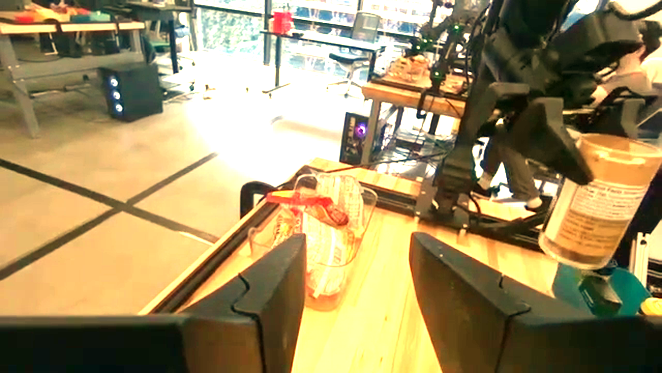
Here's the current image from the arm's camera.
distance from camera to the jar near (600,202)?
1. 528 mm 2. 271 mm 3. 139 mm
2.
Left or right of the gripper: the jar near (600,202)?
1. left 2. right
2.
